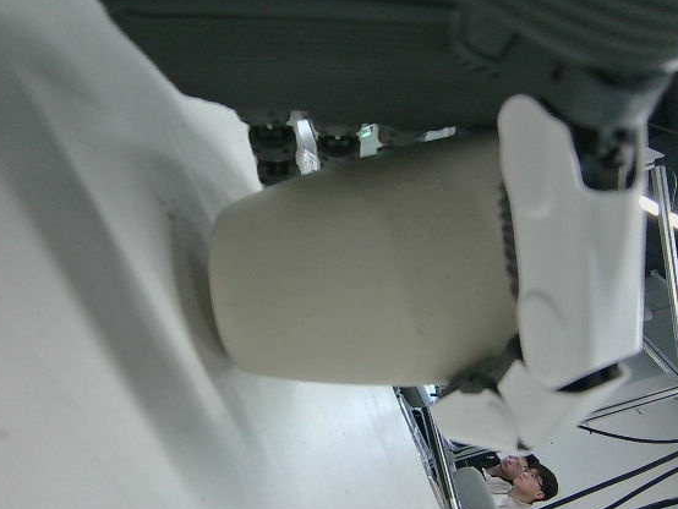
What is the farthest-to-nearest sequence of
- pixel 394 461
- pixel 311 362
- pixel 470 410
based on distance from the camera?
pixel 394 461 → pixel 311 362 → pixel 470 410

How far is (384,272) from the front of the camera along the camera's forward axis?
123 millimetres

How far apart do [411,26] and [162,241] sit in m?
0.105

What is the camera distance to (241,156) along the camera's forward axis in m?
0.277

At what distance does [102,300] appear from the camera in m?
0.119

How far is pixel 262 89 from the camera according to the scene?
0.301 feet

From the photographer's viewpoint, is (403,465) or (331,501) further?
(403,465)

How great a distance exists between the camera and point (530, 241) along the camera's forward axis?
0.280ft

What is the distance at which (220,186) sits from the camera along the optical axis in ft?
0.747

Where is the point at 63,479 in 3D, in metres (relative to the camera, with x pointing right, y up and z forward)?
(-0.045, -0.037, 0.091)

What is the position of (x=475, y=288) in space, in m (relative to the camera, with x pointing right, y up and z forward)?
(0.028, -0.007, 0.118)

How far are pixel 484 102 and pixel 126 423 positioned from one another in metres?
0.091

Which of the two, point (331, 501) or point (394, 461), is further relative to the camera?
point (394, 461)

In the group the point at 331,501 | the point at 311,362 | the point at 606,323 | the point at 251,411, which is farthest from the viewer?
the point at 331,501

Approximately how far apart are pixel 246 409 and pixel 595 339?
11.9cm

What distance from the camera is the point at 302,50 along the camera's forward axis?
82 millimetres

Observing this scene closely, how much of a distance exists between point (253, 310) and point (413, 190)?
0.050 meters

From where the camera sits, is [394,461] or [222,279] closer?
[222,279]

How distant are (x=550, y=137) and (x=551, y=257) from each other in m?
0.018

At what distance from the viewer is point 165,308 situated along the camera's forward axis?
0.146 meters

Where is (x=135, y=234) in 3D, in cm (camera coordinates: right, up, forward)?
(-5.2, 0.5, 14.3)

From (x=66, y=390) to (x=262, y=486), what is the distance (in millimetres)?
86

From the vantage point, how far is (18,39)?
0.400 ft
